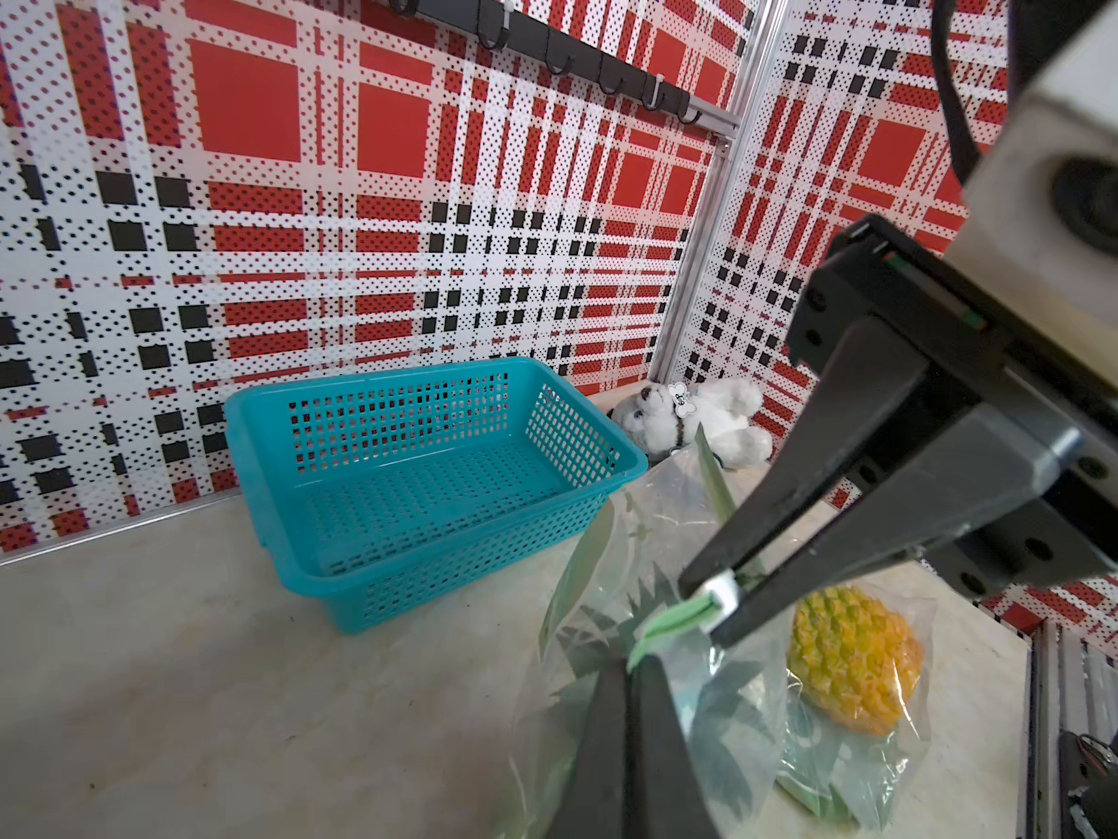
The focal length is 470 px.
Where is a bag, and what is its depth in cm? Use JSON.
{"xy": [846, 770], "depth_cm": 39.4}
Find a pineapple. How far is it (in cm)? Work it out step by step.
Position in the image: (855, 651)
Opposite edges: (821, 708), (882, 604)
Size in the image = √((882 − 821)² + (708 − 604)²) = 121 px
Real size ≈ 10.5 cm
Depth = focal length × real size / size in the image = 470 × 10.5 / 121 = 40.8 cm
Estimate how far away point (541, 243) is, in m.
0.666
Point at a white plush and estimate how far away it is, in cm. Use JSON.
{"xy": [720, 406], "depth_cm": 71.4}
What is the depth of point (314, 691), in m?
0.361
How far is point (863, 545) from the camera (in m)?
0.111
